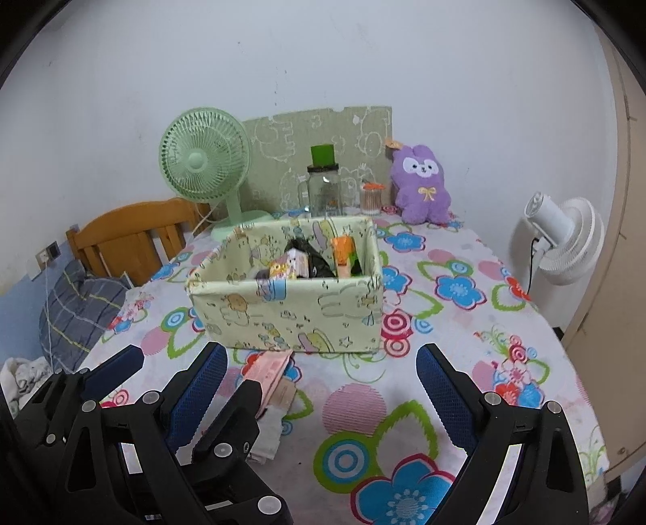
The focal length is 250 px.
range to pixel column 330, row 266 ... 357mm.
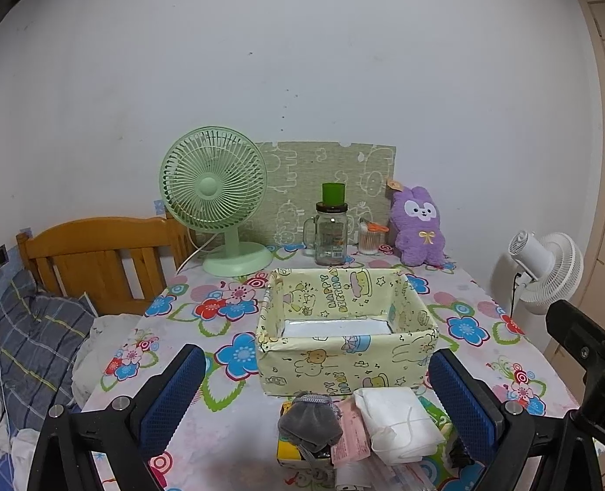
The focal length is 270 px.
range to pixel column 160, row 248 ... 745mm.
